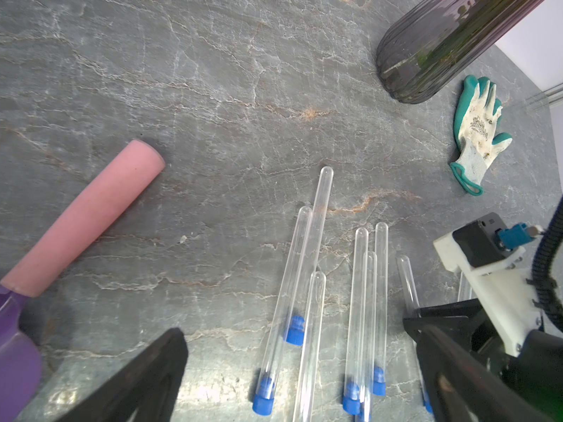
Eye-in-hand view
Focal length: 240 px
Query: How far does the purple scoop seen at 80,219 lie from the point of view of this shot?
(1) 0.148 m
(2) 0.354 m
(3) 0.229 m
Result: 1
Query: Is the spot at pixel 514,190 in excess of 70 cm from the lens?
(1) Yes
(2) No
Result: 2
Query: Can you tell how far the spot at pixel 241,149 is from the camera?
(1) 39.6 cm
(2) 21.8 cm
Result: 2
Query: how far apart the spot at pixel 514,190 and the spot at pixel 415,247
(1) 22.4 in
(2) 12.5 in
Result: 2
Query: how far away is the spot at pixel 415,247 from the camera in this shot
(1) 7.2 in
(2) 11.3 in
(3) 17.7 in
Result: 2
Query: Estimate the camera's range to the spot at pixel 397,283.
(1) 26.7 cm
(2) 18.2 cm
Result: 1
